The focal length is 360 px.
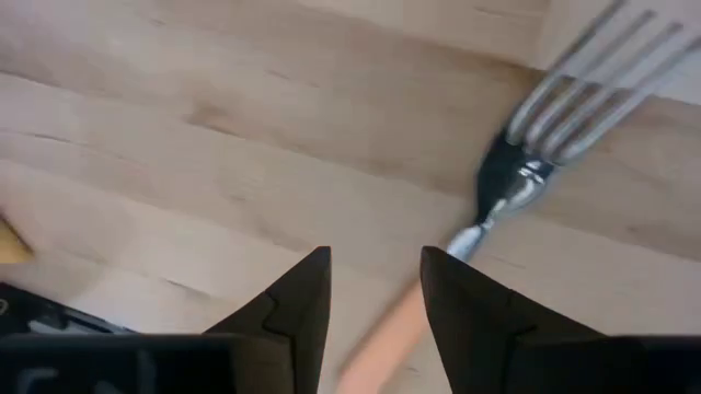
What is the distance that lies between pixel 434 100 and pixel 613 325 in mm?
110

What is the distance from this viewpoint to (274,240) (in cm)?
15.5

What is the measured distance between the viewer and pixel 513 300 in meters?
0.069

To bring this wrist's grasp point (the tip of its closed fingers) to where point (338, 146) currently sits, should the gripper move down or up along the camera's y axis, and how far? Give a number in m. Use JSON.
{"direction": "up", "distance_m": 0.037}

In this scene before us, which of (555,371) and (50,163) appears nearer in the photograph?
(555,371)

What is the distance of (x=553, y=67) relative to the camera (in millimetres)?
98

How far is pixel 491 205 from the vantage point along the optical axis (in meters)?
0.122

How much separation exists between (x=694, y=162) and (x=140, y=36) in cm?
18.1

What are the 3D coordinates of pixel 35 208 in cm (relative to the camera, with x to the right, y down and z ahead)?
(-16.4, 0.5, 18.5)

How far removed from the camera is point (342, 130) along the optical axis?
0.402ft

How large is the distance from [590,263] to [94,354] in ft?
0.466

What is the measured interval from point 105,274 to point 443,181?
7.52 inches

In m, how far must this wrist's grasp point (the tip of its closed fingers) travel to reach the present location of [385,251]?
0.034

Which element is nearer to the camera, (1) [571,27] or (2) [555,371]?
(2) [555,371]

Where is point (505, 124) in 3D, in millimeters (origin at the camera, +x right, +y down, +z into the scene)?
(49, -23, 108)

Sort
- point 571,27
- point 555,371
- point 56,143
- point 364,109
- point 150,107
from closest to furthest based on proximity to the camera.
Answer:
point 555,371, point 571,27, point 364,109, point 150,107, point 56,143

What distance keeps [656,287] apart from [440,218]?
0.253 feet

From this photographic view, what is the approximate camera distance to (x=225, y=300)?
0.183m

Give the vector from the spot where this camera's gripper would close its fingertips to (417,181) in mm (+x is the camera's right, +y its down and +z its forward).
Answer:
(14, -25, 16)

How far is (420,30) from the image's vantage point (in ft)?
0.334

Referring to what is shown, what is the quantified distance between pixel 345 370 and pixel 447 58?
158mm

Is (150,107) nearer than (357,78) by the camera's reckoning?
No

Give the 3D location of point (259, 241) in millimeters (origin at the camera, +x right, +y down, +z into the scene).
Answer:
(-39, 19, 157)

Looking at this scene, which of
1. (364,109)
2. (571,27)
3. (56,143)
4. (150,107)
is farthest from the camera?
(56,143)

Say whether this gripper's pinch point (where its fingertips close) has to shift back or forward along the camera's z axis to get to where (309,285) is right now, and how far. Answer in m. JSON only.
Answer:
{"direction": "back", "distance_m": 0.032}

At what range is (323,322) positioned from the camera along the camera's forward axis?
0.087 metres

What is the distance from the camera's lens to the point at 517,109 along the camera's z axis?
10.5 cm
